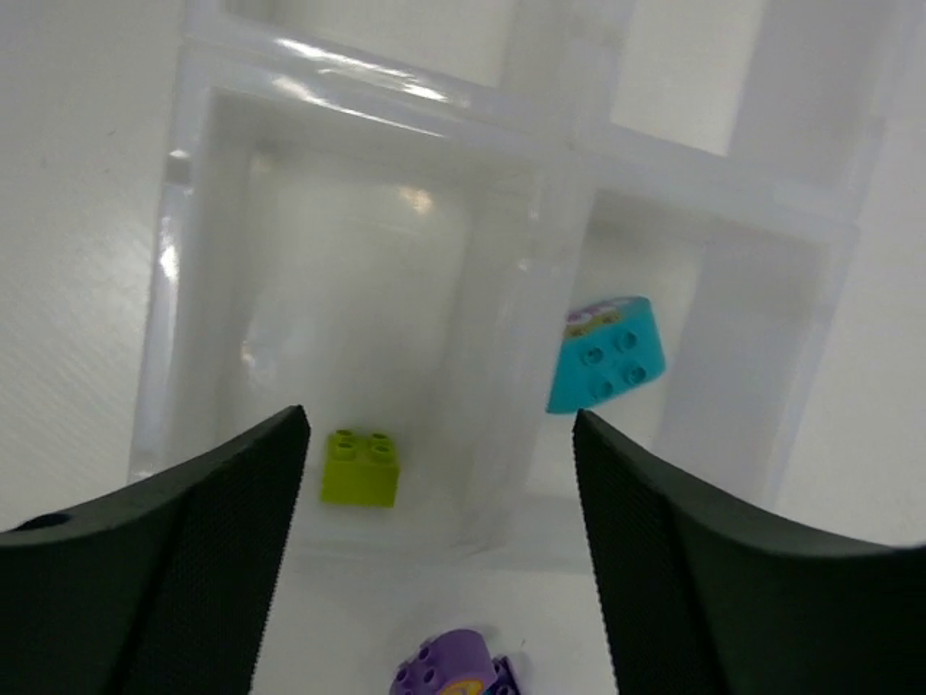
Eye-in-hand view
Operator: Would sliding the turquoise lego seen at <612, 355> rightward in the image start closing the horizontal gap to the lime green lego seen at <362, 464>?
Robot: No
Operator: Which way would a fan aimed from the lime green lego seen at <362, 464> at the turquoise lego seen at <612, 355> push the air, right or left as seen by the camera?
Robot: Right
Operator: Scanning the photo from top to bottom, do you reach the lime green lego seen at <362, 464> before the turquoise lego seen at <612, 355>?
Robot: No
